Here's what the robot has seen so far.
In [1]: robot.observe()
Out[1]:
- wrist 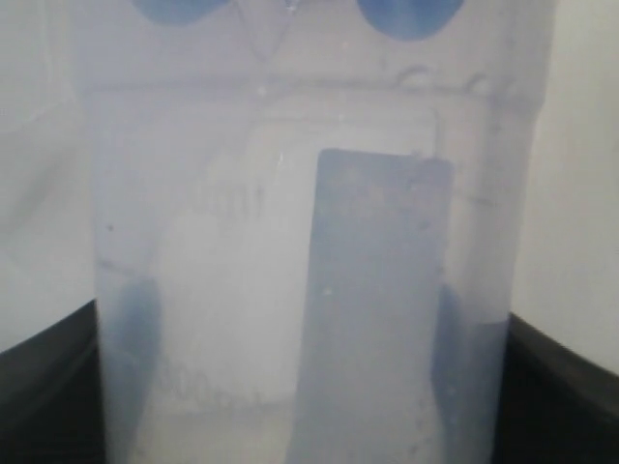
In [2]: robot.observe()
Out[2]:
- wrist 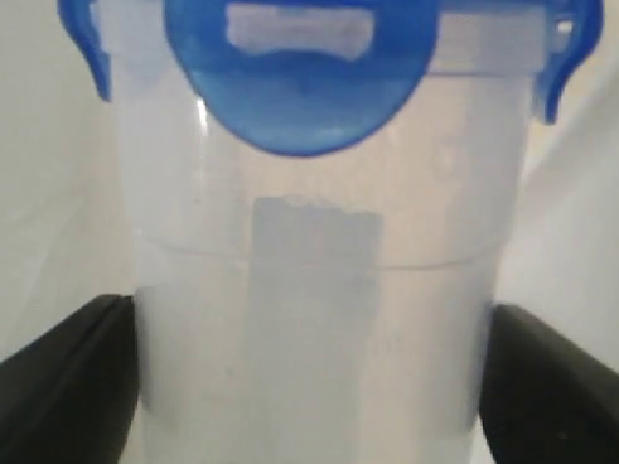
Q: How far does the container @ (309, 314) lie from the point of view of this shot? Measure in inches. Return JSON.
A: {"result_in": 3.6}
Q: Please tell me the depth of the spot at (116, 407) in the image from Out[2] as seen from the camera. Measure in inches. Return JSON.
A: {"result_in": 4.2}
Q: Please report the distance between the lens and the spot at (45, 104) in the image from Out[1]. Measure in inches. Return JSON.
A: {"result_in": 18.4}
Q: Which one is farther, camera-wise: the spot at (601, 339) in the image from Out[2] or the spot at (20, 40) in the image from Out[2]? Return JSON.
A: {"result": "spot at (20, 40) in the image from Out[2]"}
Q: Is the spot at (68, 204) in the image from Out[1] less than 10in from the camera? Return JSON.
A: {"result": false}
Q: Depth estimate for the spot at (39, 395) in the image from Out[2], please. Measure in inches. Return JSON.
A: {"result_in": 3.2}
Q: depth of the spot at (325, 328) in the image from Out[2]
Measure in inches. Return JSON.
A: {"result_in": 3.7}
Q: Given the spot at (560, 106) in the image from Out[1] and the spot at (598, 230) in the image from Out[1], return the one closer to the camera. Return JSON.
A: {"result": "spot at (598, 230) in the image from Out[1]"}
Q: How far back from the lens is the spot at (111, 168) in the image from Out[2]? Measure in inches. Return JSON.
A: {"result_in": 19.2}
